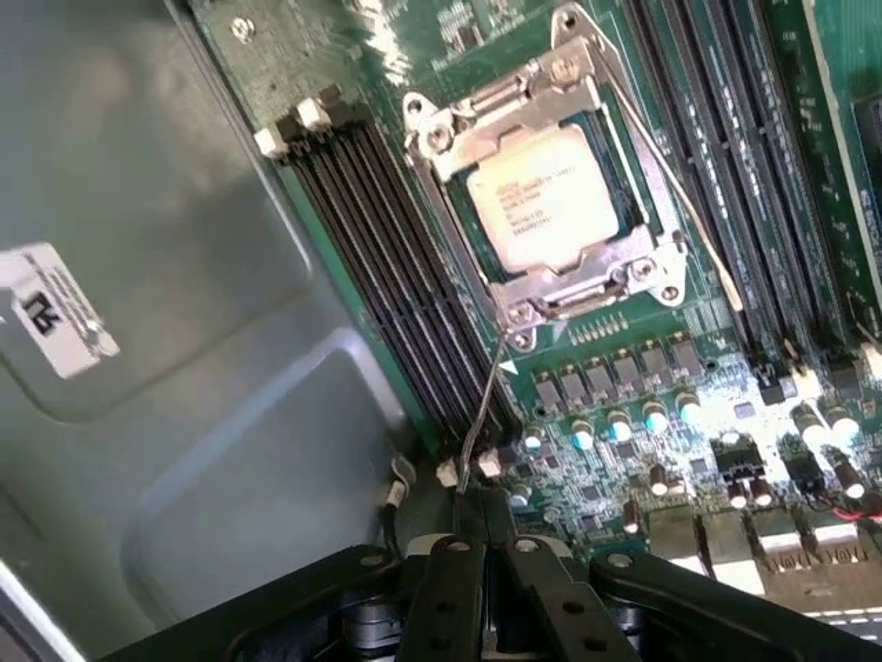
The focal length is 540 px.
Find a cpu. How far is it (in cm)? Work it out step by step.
Location: (539, 196)
Edges: (512, 137), (573, 264)
Apparent size = √((573 - 512)² + (264 - 137)²) = 141 px
Real size ≈ 4.7 cm
Depth = focal length × real size / apparent size = 540 × 4.7 / 141 = 18.0 cm
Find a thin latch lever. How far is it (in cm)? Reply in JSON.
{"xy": [481, 402], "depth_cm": 22.7}
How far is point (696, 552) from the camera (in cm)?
20.1
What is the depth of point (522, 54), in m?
0.174
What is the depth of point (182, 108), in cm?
18.5
